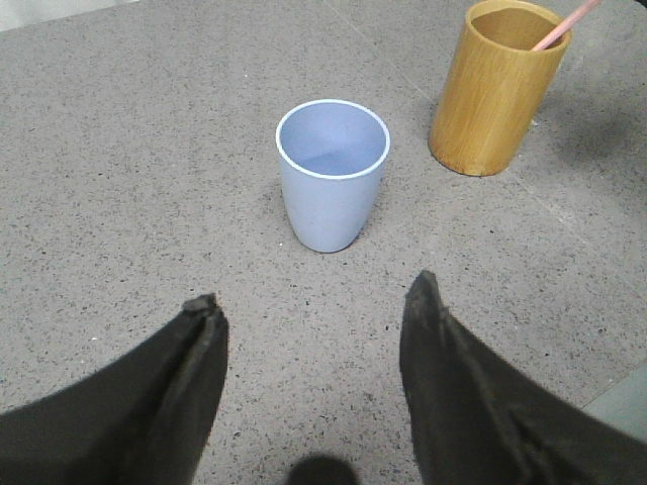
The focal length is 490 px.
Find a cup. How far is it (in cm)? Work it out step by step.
Pixel: (334, 143)
Opposite edges: (328, 99), (345, 246)
Size in the image = √((345 - 328)² + (246 - 99)²) = 148 px
True size ≈ 11.5 cm
Depth = focal length × true size / size in the image = 490 × 11.5 / 148 = 38.1 cm
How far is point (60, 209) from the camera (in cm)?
42.3
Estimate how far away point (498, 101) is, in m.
0.402
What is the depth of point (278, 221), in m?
0.423
